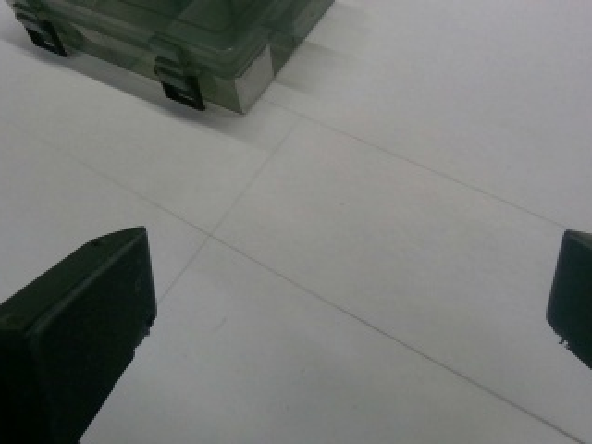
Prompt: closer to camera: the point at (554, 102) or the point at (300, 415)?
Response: the point at (300, 415)

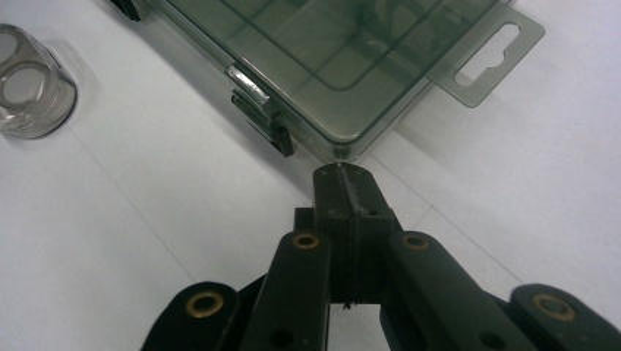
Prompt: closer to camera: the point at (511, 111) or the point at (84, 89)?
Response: the point at (511, 111)

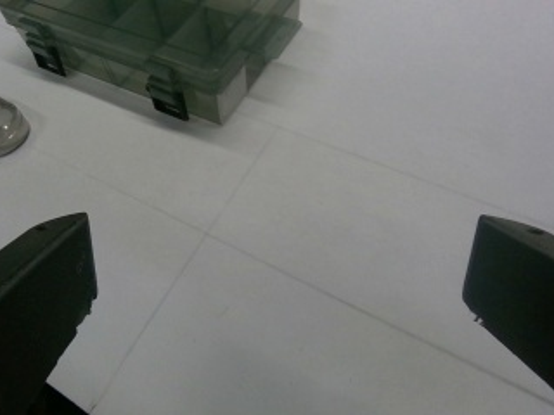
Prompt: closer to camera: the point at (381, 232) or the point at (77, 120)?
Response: the point at (381, 232)

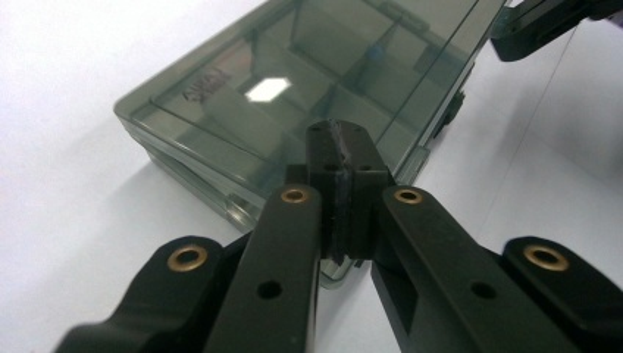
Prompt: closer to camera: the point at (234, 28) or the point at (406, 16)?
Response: the point at (234, 28)

